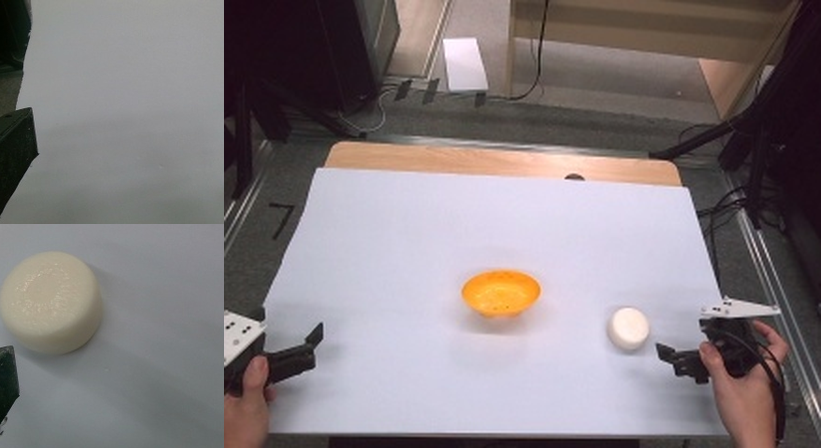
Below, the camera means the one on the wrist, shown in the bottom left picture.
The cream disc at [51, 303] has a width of 7 centimetres.
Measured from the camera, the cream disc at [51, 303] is 13 centimetres away.
